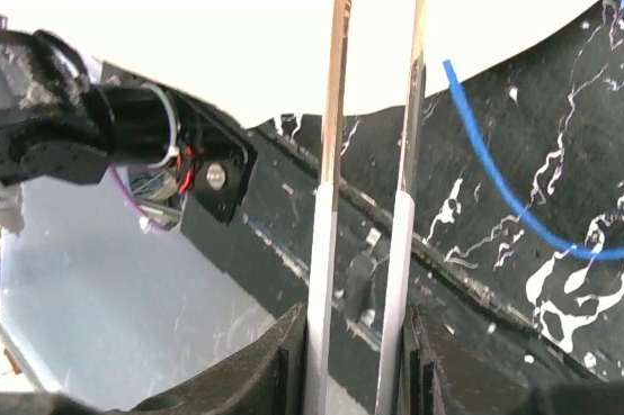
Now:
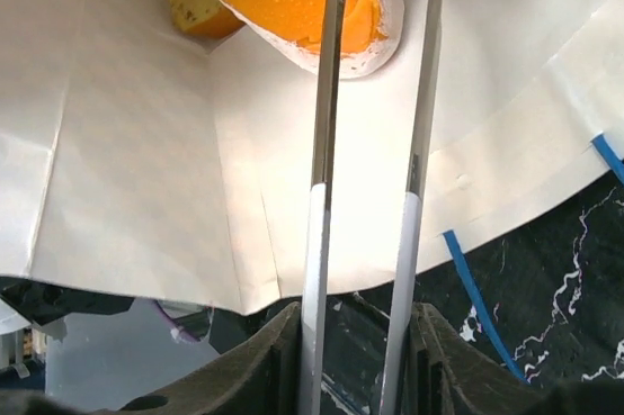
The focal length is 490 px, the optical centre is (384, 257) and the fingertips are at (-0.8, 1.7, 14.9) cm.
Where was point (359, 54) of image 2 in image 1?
out of view
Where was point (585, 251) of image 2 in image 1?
[569, 130]
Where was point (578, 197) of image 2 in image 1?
[569, 75]
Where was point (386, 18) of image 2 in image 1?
out of view
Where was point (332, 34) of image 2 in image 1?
out of view
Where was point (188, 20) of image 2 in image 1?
out of view
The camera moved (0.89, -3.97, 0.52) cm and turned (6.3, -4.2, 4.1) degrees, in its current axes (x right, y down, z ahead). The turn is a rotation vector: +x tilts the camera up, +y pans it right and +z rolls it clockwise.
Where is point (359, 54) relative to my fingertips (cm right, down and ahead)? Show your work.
In image 1: out of view, so can't triangulate
Depth by eye ≈ 24.9 cm
Right of the camera = (x − centre x) × depth / focal length = (359 − 384) × 24.9 / 490 = -1.3 cm
Down from the camera = (y − centre y) × depth / focal length = (54 − 257) × 24.9 / 490 = -10.3 cm
Offset = (right, down, depth) − fingertips = (-1.3, -10.3, 24.9) − (-0.8, 1.7, 14.9) = (-0.5, -12.0, 10.0) cm
Would closing now pinch that exact spot? no
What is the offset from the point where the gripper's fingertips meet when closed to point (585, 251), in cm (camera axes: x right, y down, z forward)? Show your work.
In image 1: (569, 130)
Lens distortion: small
Corrected for the turn = (569, 130) rotated by (-6.3, 4.2, -4.1) degrees = (598, 169)
Disparity in y = 169 − 251 = -82 px
Pixels from centre = 169 − 257 = -88 px
Depth = (focal length × move down − pixels from centre × move ahead) / disparity = (490 × (-3.97) − (-88) × 0.52) / (-82) = (-1945.3 − (-45.76)) / (-82) = -1899.54 / (-82) = 23.2 cm
Right of the camera = (x − centre x) × depth / focal length = (585 − 384) × 23.2 / 490 = 9.5 cm
Down from the camera = (y − centre y) × depth / focal length = (251 − 257) × 23.2 / 490 = -0.3 cm
Offset = (right, down, depth) − fingertips = (9.5, -0.3, 23.2) − (-0.8, 1.7, 14.9) = (10.3, -2.0, 8.3) cm
Would closing now pinch that exact spot? no
